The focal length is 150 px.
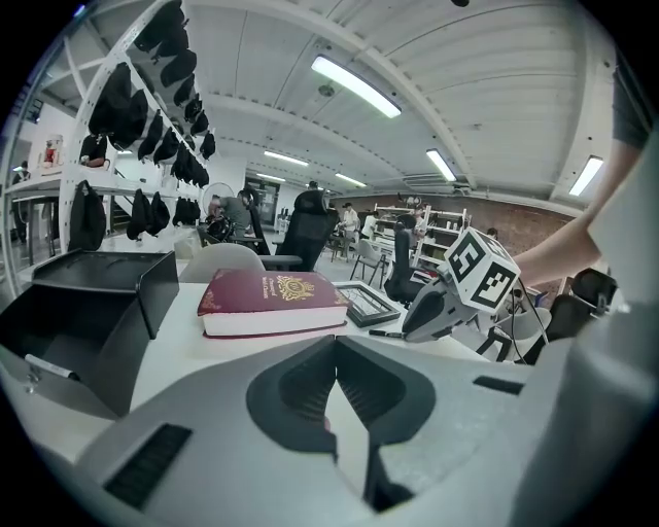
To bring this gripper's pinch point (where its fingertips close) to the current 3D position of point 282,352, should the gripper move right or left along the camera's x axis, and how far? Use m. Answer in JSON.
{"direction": "left", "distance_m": 0.035}

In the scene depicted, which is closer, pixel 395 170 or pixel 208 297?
pixel 208 297

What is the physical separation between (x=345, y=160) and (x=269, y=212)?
2.789m

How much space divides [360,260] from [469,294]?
258.2cm

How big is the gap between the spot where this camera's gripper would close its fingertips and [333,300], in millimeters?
139

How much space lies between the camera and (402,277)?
1.451m

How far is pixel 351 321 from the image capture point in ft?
0.897

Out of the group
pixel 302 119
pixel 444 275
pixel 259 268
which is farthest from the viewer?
pixel 302 119

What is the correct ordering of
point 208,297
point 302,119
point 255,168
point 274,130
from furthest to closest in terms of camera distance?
point 255,168 → point 274,130 → point 302,119 → point 208,297

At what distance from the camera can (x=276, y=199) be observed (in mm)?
4723

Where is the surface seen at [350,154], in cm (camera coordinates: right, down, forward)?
(46.5, -264.2, 346.6)

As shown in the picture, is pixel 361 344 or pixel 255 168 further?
pixel 255 168

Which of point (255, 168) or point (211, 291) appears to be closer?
point (211, 291)

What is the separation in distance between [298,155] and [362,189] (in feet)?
7.886

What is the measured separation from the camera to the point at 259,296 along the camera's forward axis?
0.213 meters

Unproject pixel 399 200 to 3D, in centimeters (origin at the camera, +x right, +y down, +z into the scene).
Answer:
(212.7, -190.2, 455.4)

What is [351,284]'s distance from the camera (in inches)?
17.20

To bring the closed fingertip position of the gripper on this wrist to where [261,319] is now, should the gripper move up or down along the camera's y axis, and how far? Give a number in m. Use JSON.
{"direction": "down", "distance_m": 0.025}

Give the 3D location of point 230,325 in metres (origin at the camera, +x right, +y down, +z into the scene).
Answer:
(-0.130, 0.084, 0.169)

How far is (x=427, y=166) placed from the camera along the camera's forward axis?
3088 millimetres

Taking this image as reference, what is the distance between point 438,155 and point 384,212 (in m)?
2.822

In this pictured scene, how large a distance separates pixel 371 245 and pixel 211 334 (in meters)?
2.412

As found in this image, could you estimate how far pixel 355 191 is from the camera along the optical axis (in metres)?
5.166

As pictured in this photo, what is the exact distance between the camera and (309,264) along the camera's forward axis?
959 millimetres

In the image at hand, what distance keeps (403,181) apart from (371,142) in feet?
5.638

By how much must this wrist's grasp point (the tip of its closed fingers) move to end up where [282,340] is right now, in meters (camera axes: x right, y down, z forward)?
(-0.077, 0.059, 0.088)

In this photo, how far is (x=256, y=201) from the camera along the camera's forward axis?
3.915 feet
